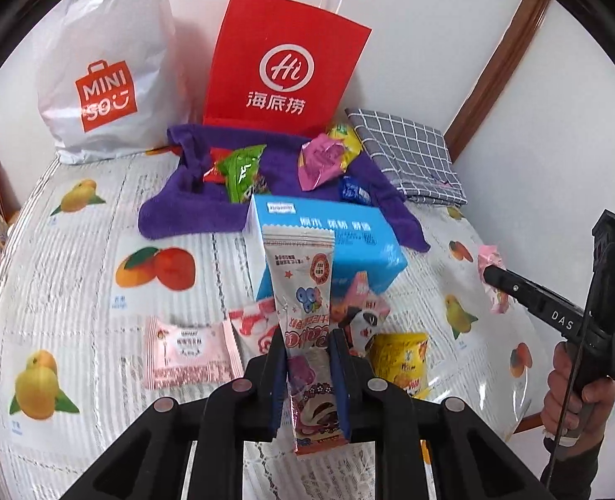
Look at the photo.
The spot at column 146, row 160 is at a depth of thirty-two centimetres.
The distance between the lens and the spot at column 128, row 138 is twenty-nine centimetres.
The distance from the camera to the spot at column 263, row 267 is twenty centimetres.
